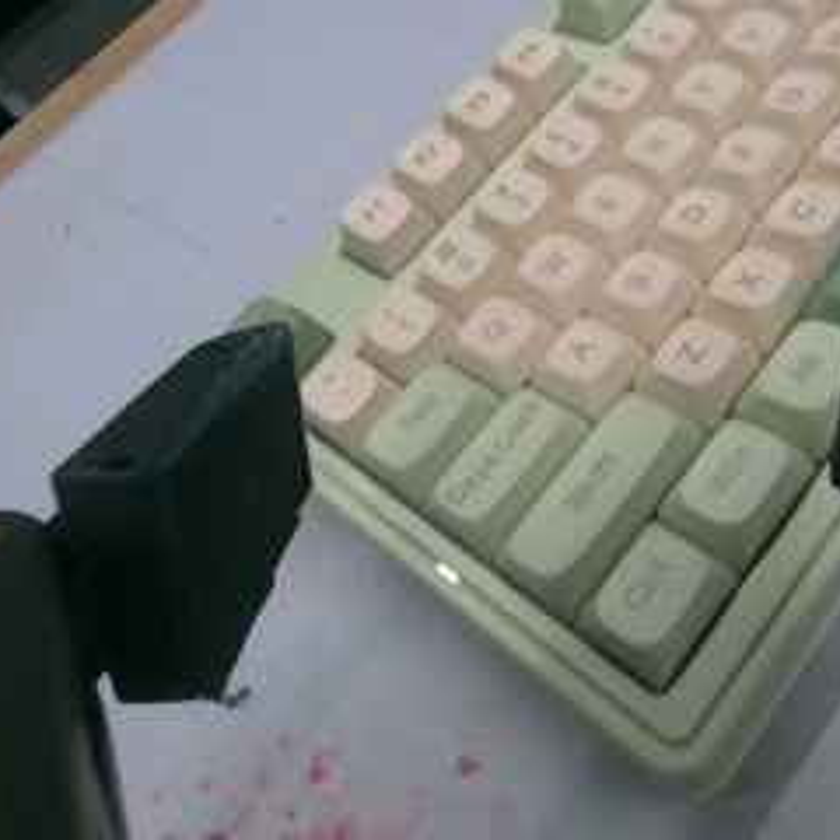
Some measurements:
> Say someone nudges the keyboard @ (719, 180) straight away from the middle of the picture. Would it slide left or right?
Right.
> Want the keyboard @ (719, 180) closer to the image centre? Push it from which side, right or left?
Right.
